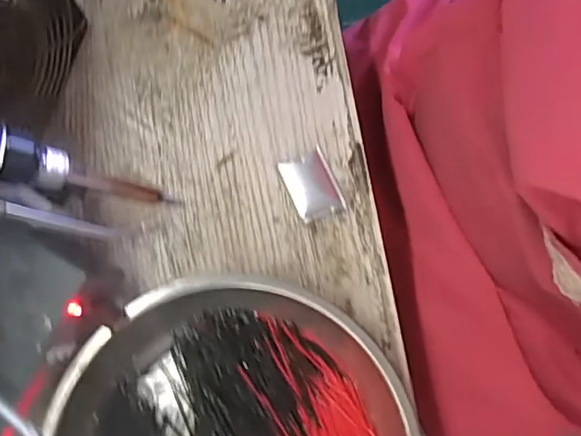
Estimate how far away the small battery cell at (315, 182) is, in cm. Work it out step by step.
Edge pixels: (298, 157), (326, 219)
Real span ≈ 4.2 cm
Apparent span = sqrt((326 - 298)^2 + (219 - 157)^2) = 68 px
Focal length ≈ 520 px
Distance = focal length * real span / apparent span = 520 * 4.2 / 68 = 32.1 cm
